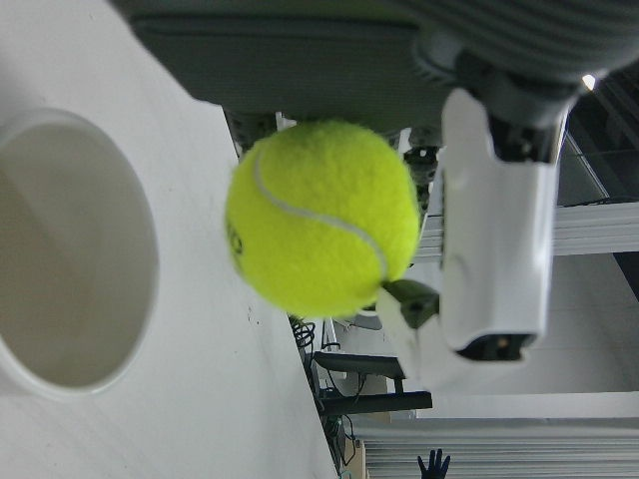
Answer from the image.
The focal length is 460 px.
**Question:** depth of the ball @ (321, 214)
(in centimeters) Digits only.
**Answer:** 10.3

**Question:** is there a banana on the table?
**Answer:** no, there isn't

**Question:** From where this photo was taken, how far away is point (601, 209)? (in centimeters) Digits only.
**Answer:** 58.2

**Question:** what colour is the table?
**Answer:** white

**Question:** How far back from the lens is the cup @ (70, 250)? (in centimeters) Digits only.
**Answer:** 20.2

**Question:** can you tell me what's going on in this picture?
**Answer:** a robot gripper is holding a yellow-green tennis ball near a white cup on a white table.

